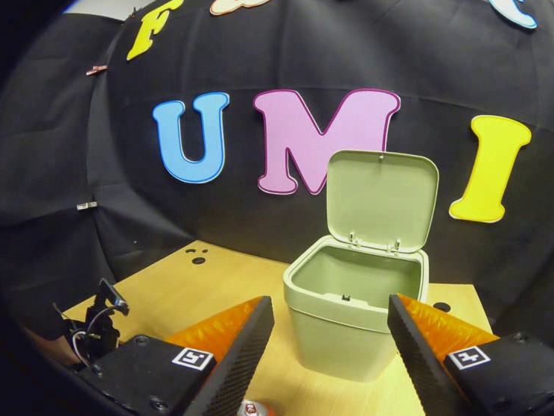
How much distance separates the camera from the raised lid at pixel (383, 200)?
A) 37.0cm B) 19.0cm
A) 37.0cm
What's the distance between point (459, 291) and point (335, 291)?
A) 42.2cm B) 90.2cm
A) 42.2cm
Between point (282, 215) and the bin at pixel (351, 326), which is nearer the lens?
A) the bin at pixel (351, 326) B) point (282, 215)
A) the bin at pixel (351, 326)
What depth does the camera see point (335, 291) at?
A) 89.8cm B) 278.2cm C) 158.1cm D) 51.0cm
D) 51.0cm
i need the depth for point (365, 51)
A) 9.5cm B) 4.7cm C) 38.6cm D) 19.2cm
C) 38.6cm
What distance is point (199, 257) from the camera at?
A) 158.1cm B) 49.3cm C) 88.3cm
C) 88.3cm
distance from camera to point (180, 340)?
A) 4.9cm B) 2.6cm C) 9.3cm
C) 9.3cm
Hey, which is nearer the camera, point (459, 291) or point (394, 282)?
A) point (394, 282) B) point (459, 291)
A) point (394, 282)
